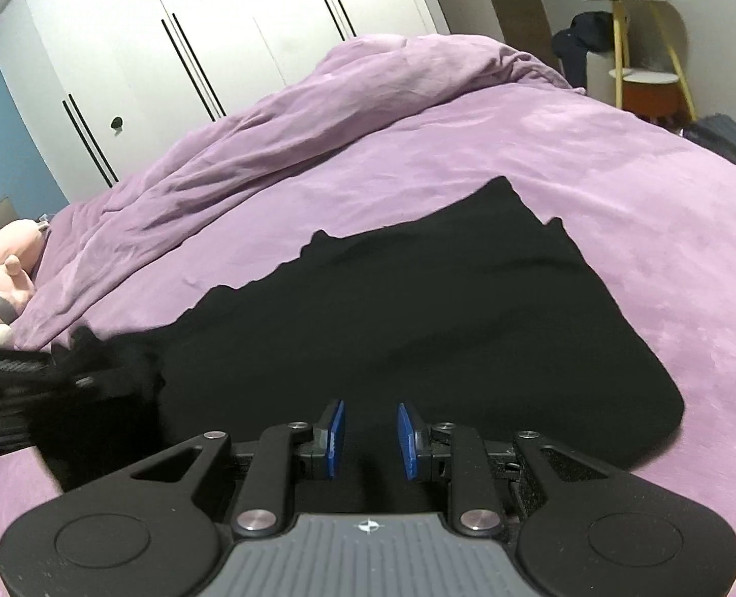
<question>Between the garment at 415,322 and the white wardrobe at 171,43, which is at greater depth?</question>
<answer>The white wardrobe.</answer>
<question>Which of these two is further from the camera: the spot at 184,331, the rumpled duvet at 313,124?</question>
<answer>The rumpled duvet at 313,124.</answer>
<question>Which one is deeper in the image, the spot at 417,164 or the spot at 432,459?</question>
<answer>The spot at 417,164.</answer>
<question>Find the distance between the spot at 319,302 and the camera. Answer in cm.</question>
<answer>28 centimeters.</answer>
